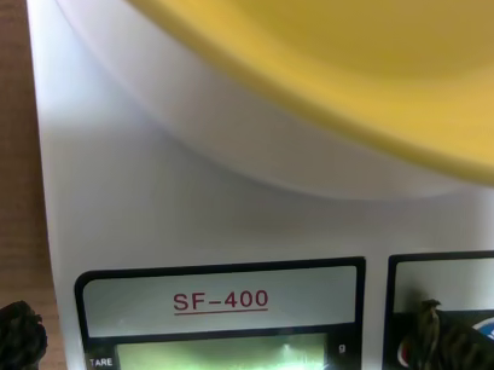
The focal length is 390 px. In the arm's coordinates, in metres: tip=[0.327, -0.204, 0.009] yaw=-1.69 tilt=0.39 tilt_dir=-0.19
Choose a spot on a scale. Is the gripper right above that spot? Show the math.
Scale: at (242, 285)
Where the gripper would land: (226, 332)
Offset right in the picture ≈ 0.004 m
Offset up in the picture ≈ 0.013 m
Picture right, in the arm's axes = (cos(yaw), sin(yaw)) = (cos(-1.69), sin(-1.69)) = (-0.119, -0.993)
Picture up, in the arm's axes = (-sin(yaw), cos(yaw)) = (0.993, -0.119)
Move = offset right * picture right + offset up * picture up = 0.004 * (-0.119, -0.993) + 0.013 * (0.993, -0.119) = (0.012, -0.006) m
New position = tip + move = (0.327, -0.204) + (0.012, -0.006) = (0.339, -0.210) m
Length of the move = sqrt(0.012^2 + (-0.006)^2) = 0.013 m
Lined up (within 0.02 m)? 0.013 < 0.02, so yes
